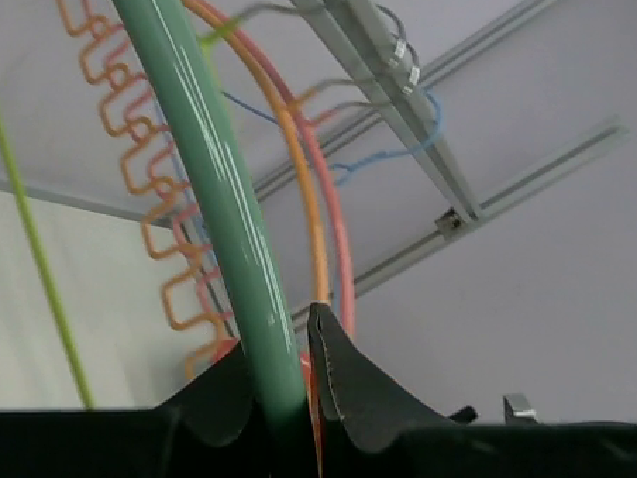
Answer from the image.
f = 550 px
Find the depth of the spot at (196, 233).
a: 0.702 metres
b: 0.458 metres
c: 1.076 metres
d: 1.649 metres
c: 1.076 metres
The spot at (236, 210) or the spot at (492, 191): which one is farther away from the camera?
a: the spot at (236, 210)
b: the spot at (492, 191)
b: the spot at (492, 191)
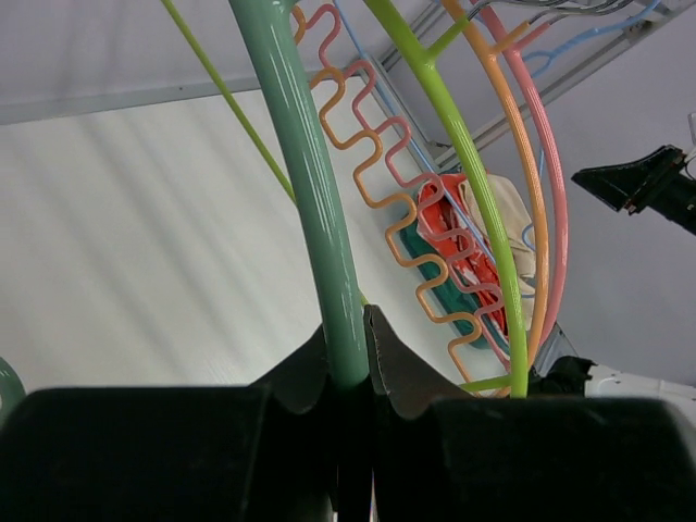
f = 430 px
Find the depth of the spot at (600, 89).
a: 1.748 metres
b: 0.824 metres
b: 0.824 metres
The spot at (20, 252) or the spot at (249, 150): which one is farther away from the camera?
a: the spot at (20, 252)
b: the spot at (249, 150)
b: the spot at (249, 150)
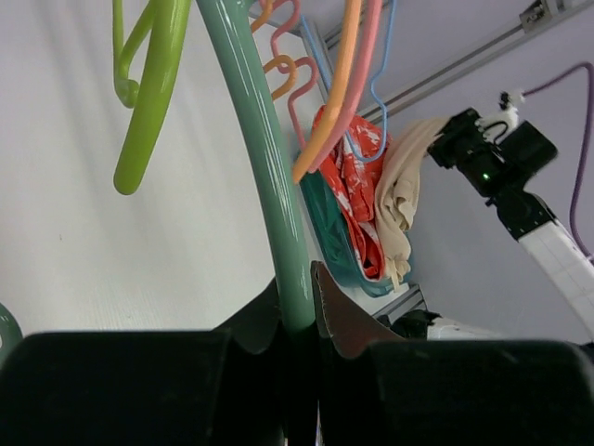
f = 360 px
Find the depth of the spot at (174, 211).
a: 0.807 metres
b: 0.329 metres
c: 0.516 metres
c: 0.516 metres
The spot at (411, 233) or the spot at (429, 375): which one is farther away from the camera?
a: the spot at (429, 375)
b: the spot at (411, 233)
b: the spot at (411, 233)
